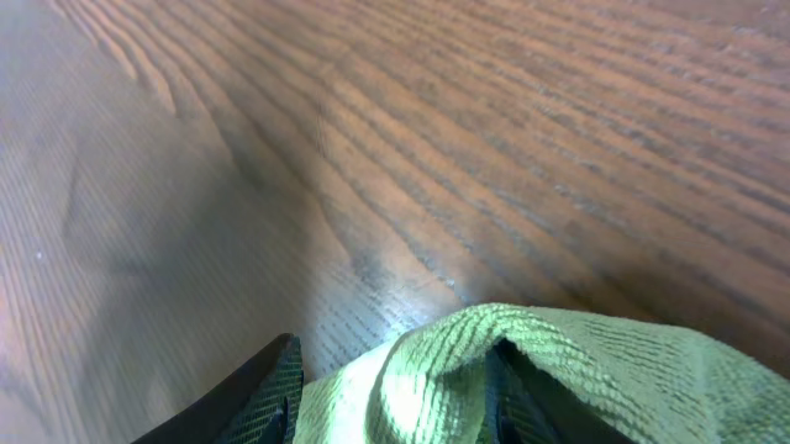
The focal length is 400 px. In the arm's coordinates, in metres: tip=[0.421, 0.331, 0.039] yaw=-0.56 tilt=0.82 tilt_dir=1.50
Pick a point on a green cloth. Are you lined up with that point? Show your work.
Green cloth: pixel (670, 386)
Going straight down, the gripper lands at: (451, 358)
Offset right in the image ≈ 0.059 m
Offset up in the image ≈ -0.004 m
Image right, in the arm's axes = (cos(yaw), sin(yaw)) = (cos(-0.56), sin(-0.56)) = (0.847, -0.531)
Image up, in the arm's axes = (-sin(yaw), cos(yaw)) = (0.531, 0.847)
Move = offset right * image right + offset up * image up = 0.059 * (0.847, -0.531) + (-0.004) * (0.531, 0.847) = (0.048, -0.035) m
Target = tip + move = (0.421, 0.331) + (0.048, -0.035) = (0.469, 0.296) m
Length of the move = sqrt(0.048^2 + (-0.035)^2) = 0.059 m
Lined up (within 0.02 m)? 0.059 >= 0.02, so no
